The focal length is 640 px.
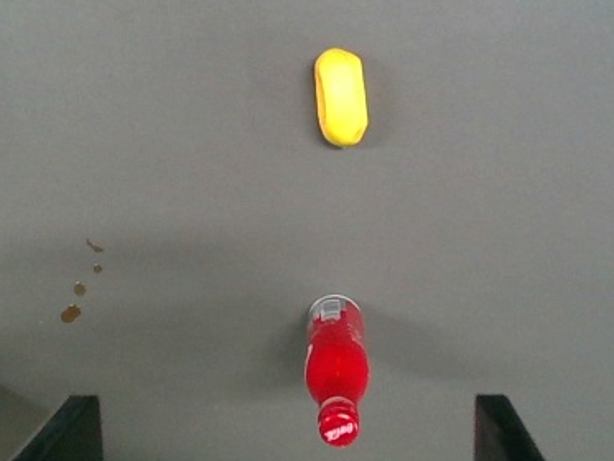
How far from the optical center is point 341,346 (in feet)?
1.686

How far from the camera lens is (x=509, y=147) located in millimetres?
578

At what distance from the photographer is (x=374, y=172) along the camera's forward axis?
585 mm

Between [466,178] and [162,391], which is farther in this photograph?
[162,391]

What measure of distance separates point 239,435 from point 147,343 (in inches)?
5.30

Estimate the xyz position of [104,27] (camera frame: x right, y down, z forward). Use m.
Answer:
(-0.179, -0.180, 0.552)

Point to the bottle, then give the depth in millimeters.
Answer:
(336,372), 485 millimeters

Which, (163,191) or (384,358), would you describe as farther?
(384,358)

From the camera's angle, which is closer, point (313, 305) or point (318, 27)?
point (318, 27)

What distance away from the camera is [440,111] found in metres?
0.570

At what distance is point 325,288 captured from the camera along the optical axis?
0.617 m

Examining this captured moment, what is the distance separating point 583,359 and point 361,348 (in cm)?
25.4

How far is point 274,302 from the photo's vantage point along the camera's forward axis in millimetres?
621

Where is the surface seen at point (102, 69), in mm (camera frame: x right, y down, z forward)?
(-183, -144, 562)

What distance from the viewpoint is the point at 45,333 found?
2.075ft

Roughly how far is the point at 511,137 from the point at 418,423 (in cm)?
30.3

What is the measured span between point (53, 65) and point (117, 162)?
0.102 metres

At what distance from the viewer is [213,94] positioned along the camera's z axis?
0.568 metres
